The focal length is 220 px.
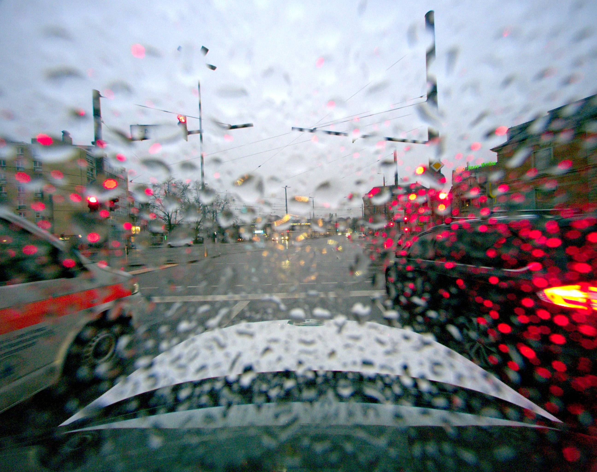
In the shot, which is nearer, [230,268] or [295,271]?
[295,271]

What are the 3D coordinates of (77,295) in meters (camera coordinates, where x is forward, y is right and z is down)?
(2.19, -2.20, 0.58)

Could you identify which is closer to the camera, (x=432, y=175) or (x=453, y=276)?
(x=453, y=276)

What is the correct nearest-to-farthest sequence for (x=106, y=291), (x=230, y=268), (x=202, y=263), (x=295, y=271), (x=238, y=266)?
(x=106, y=291)
(x=295, y=271)
(x=230, y=268)
(x=238, y=266)
(x=202, y=263)

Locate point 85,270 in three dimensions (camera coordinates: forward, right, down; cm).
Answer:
(231, -225, 37)

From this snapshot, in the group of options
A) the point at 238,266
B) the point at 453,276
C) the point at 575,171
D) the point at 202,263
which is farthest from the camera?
the point at 575,171

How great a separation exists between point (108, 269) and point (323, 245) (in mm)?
25214

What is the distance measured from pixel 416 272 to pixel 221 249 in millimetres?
25223

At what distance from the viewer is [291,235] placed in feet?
188

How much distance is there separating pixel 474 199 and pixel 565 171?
24.1 meters

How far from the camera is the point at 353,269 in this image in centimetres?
983

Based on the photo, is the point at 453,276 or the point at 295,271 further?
the point at 295,271

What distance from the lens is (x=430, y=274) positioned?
349 cm

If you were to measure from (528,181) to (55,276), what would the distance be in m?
36.3

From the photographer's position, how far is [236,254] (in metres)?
18.1

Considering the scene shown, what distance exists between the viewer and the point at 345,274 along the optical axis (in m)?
8.47

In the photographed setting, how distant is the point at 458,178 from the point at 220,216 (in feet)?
250

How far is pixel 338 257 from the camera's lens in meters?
14.7

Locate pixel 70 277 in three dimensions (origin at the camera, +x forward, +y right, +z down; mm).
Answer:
(2147, -2232, 402)

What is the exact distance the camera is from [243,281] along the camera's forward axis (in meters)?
7.53

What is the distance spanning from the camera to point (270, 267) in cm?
1081

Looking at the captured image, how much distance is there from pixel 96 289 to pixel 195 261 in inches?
477

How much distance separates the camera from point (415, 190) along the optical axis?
9.91 m
